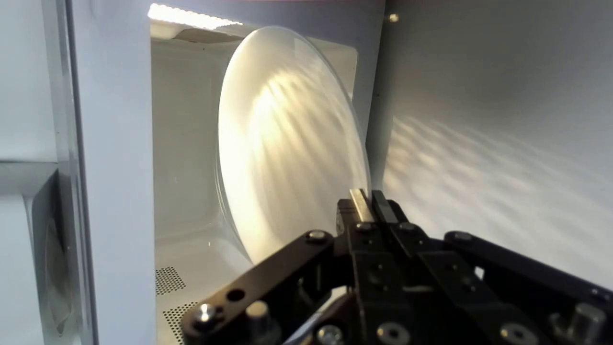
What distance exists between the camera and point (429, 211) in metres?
0.296

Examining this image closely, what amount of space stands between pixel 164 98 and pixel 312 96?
12.88 inches

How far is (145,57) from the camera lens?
7.35 inches

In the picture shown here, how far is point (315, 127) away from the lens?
0.212m

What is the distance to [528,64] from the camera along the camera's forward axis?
0.746ft

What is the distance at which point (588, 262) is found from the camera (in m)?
0.212

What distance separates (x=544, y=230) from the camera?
0.752ft

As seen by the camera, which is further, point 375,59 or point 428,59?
point 375,59

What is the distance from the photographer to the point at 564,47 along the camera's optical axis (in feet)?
0.694

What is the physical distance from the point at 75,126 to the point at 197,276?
0.310 metres

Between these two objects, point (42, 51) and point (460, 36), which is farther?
point (42, 51)

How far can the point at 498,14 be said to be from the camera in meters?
0.239

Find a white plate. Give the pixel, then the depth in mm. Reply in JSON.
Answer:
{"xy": [292, 125], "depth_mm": 227}

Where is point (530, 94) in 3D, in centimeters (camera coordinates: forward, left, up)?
(22.8, -15.9, 5.4)

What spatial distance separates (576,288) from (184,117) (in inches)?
18.79

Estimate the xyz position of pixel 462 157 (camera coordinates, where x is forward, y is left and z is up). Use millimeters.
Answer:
(269, -132, 12)

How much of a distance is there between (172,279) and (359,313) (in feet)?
1.333

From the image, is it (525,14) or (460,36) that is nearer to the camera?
(525,14)
